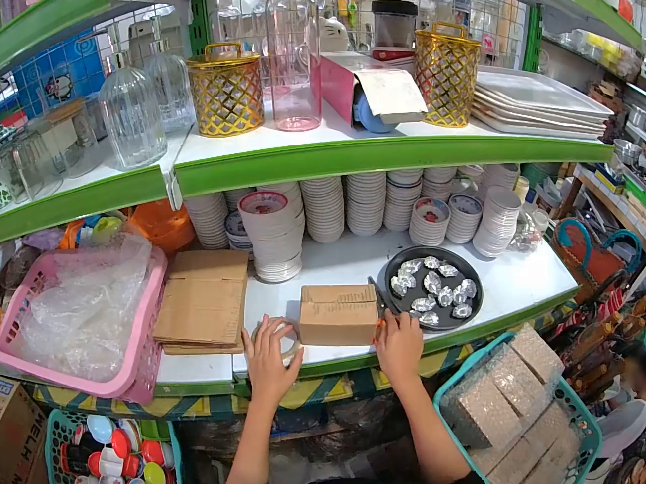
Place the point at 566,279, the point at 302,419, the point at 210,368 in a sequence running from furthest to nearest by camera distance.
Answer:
1. the point at 302,419
2. the point at 566,279
3. the point at 210,368

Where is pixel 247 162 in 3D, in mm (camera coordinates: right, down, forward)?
(-90, -95, 348)

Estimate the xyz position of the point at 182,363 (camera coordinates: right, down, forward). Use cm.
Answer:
(-25.9, 22.8, 49.0)

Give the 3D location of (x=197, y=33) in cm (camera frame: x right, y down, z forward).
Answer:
(-24.1, -40.6, 44.9)

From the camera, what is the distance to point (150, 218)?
2.220 feet

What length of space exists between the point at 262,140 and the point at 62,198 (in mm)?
315

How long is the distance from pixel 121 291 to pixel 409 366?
20.82 inches

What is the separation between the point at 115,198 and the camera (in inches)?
13.38

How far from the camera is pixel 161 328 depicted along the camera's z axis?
471 millimetres

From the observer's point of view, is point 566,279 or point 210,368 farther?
point 566,279

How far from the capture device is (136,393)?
0.401 m

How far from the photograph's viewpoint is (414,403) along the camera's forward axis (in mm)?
420

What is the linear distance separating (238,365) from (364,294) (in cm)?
26.2

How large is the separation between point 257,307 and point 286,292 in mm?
69

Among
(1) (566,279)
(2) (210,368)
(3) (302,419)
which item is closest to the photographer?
(2) (210,368)

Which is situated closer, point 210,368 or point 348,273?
point 210,368

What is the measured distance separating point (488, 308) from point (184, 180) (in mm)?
617

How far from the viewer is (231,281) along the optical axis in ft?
1.801

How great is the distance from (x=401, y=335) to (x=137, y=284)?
47.5 centimetres

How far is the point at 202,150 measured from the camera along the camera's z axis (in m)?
0.345

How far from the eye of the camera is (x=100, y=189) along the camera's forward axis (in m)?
0.324

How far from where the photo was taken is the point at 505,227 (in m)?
0.620
